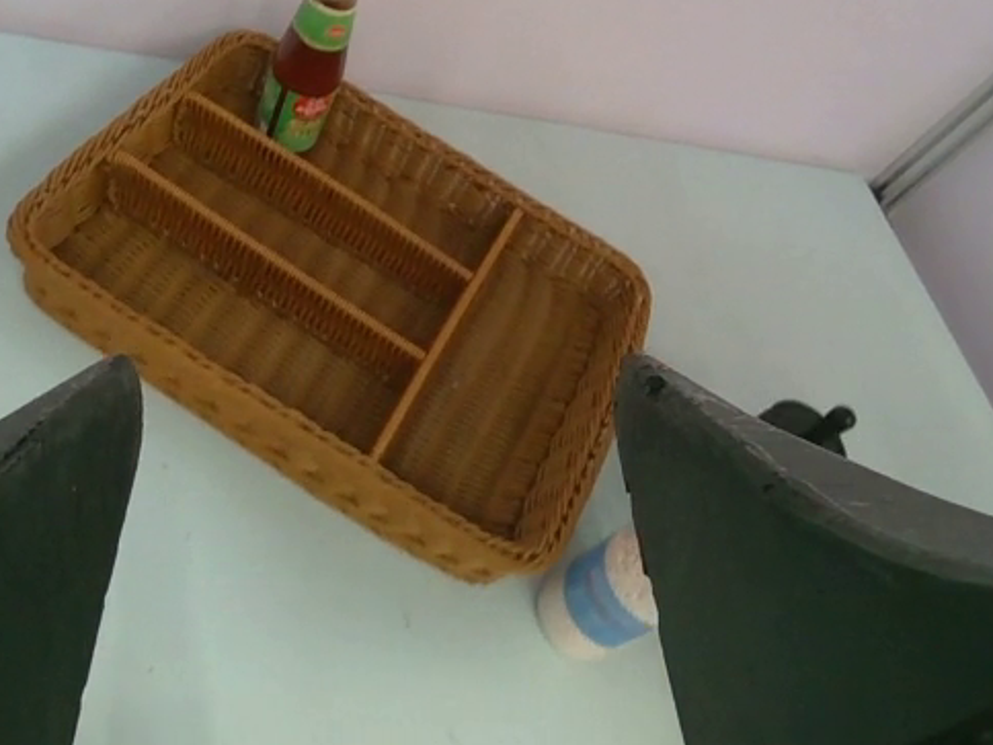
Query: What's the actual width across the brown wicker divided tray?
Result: 40.0 cm
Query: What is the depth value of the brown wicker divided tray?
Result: 67.0 cm
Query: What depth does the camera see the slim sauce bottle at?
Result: 62.9 cm
